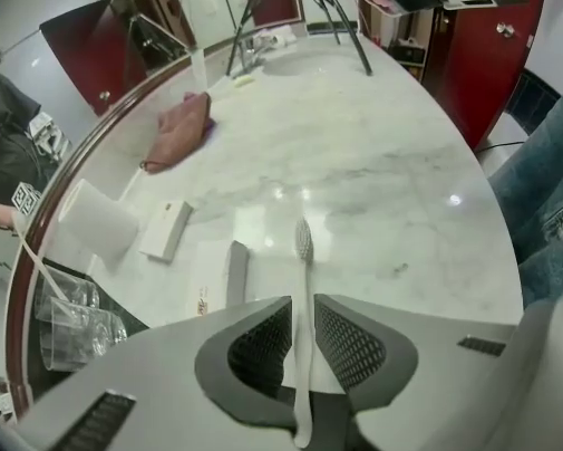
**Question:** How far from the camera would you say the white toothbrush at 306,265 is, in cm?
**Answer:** Roughly 13.9 cm.

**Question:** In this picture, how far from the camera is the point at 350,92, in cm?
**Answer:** The camera is 25.1 cm from the point at 350,92.

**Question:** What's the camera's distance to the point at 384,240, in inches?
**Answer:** The camera is 5.1 in from the point at 384,240.

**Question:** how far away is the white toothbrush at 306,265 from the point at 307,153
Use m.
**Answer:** Somewhere around 0.137 m.

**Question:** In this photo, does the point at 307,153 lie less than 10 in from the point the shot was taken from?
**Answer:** Yes

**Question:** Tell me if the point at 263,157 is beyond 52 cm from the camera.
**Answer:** No

